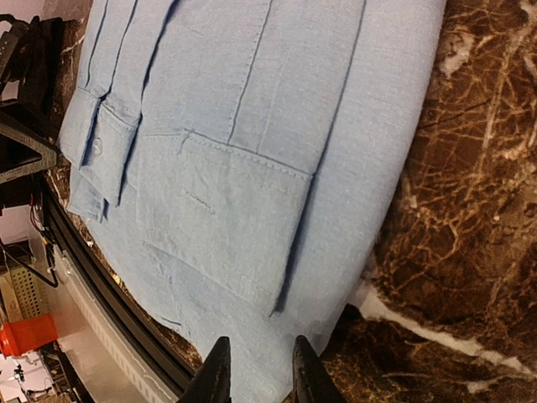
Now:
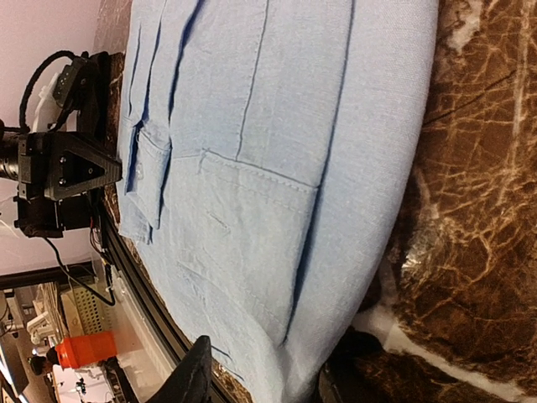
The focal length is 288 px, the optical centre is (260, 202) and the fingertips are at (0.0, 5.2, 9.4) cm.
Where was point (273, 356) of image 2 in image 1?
[260, 326]
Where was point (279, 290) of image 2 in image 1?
[272, 266]
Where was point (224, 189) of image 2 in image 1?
[211, 171]
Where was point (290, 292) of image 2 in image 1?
[284, 268]
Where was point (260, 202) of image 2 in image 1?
[254, 186]
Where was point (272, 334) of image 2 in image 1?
[262, 307]
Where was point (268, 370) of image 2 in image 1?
[249, 342]
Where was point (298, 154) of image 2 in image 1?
[296, 145]
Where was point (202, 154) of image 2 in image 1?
[185, 134]
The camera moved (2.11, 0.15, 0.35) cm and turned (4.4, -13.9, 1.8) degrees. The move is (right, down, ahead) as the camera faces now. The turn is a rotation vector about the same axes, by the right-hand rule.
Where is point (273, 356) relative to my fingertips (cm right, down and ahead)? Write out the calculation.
In image 1: (260, 326)
Lens distortion: large, but it has little effect on this depth
Without the rotation = (260, 326) rotated by (-4.4, 13.9, -1.8) degrees = (337, 357)
Disparity in x = 337 - 273 = 64 px
Pixels from centre = 337 - 260 = 77 px
Depth = (focal length * move right - pixels from centre * move ahead) / disparity = (288 * 2.11 - 77 * 0.35) / 64 = (607.68 - 26.95) / 64 = 580.73 / 64 = 9.1 cm
Right of the camera ≈ 0.4 cm
Down from the camera ≈ 5.4 cm
From the fingertips = (right, down, depth) - fingertips = (0.4, 5.4, 9.1) - (0.0, 5.2, 9.4) = (0.4, 0.2, -0.3) cm
Between the fingers? yes
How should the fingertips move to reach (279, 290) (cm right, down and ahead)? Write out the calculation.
In image 1: (272, 266)
Lens distortion: small
Without the rotation = (272, 266) rotated by (-4.4, 13.9, -1.8) degrees = (348, 291)
Disparity in x = 348 - 279 = 69 px
Pixels from centre = 348 - 260 = 88 px
Depth = (focal length * move right - pixels from centre * move ahead) / disparity = (288 * 2.11 - 88 * 0.35) / 69 = (607.68 - 30.8) / 69 = 576.88 / 69 = 8.4 cm
Right of the camera = (x - centre x) * depth / focal length = (279 - 260) * 8.4 / 288 = 0.6 cm
Down from the camera = (y - centre y) * depth / focal length = (290 - 202) * 8.4 / 288 = 2.6 cm
From the fingertips = (right, down, depth) - fingertips = (0.6, 2.6, 8.4) - (0.0, 5.2, 9.4) = (0.6, -2.6, -1.0) cm
Between the fingers? no
